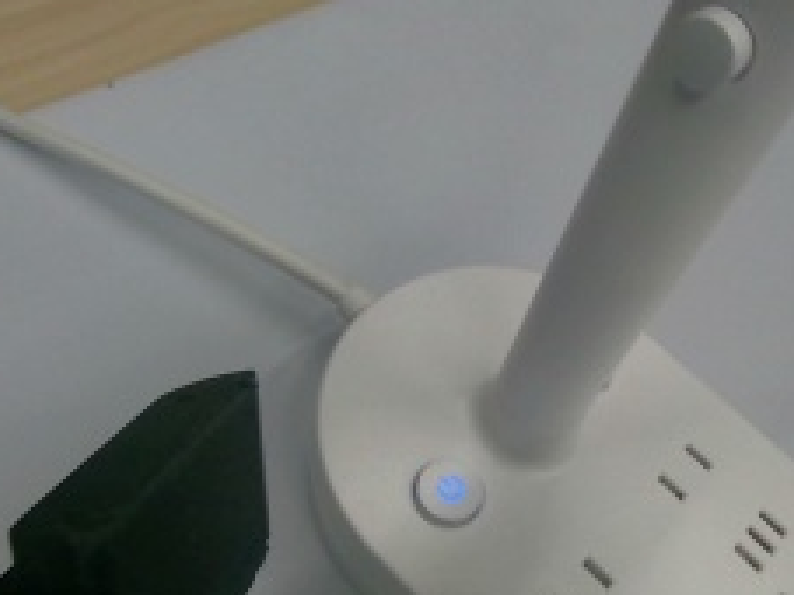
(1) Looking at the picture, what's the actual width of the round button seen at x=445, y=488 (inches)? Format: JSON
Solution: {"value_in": 0.6}
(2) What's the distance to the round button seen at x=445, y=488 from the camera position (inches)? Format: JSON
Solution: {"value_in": 6.7}
